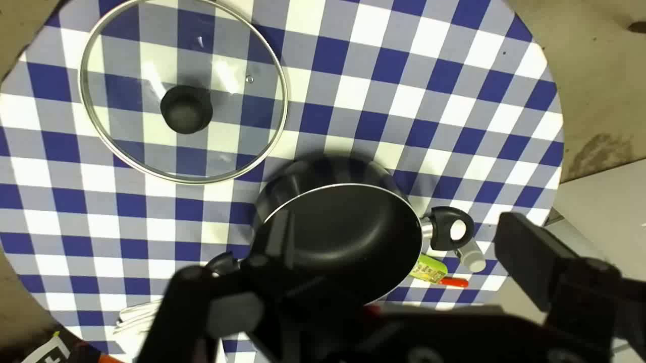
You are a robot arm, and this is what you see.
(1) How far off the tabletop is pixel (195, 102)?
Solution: 0.055 m
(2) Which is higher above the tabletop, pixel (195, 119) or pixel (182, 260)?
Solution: Pixel (195, 119)
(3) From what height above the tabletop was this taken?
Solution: 0.463 m
